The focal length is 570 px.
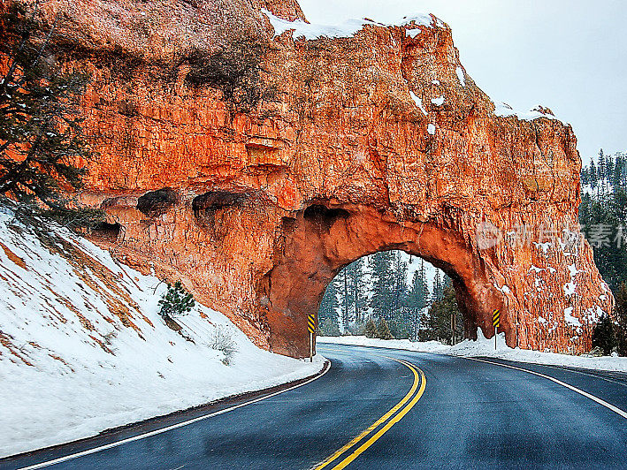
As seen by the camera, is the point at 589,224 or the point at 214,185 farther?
the point at 589,224

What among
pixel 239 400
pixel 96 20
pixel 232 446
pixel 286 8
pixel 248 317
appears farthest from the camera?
pixel 286 8

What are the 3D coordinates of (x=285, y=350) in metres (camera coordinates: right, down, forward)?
(-1.34, 5.47, 27.03)

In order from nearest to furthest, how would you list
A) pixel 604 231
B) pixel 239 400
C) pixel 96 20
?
pixel 239 400
pixel 96 20
pixel 604 231

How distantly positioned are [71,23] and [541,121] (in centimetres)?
2483

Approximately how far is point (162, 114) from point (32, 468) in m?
18.0

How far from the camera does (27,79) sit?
12797 mm

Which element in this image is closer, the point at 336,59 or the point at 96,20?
the point at 96,20

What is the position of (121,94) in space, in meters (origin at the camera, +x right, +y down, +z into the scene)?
(-7.11, -5.22, 21.16)

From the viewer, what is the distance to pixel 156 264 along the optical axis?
70.8 feet

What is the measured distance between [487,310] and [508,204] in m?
5.93

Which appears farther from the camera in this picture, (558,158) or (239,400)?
(558,158)

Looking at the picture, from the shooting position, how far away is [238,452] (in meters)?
6.38

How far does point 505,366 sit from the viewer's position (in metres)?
20.3

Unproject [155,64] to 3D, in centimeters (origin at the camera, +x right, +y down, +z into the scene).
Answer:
(-601, -647, 2169)

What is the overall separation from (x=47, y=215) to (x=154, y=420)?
8.04 m

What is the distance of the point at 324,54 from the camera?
26.4 m

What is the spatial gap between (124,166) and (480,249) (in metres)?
18.6

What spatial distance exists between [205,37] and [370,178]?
32.3 feet

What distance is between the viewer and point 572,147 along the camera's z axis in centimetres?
3303

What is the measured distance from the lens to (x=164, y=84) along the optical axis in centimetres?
2200

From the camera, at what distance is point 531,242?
31803 millimetres

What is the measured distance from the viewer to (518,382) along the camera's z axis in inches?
557
